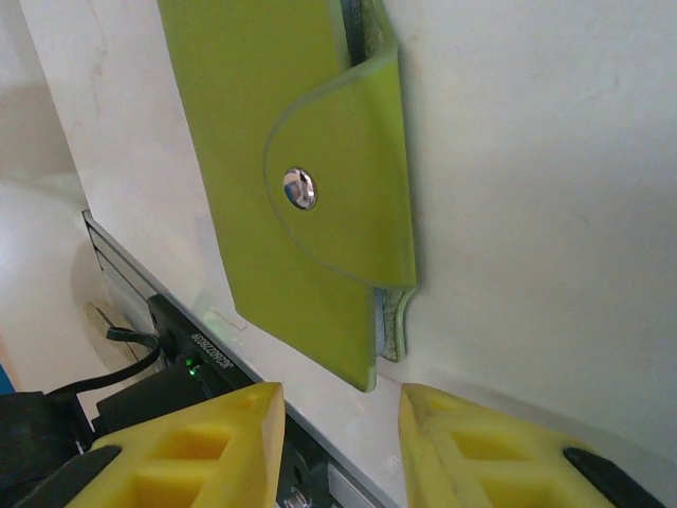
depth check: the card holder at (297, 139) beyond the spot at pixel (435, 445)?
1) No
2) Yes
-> 2)
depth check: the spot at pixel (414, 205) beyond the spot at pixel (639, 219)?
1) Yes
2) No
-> 1)
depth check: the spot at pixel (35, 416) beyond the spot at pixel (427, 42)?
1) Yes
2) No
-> 1)
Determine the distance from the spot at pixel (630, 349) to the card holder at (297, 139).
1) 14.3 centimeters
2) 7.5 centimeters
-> 2)
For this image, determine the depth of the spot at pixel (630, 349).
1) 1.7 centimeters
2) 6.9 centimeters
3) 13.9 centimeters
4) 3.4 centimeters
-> 2)
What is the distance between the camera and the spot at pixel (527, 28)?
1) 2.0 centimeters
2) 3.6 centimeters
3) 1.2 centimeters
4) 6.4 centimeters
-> 4)
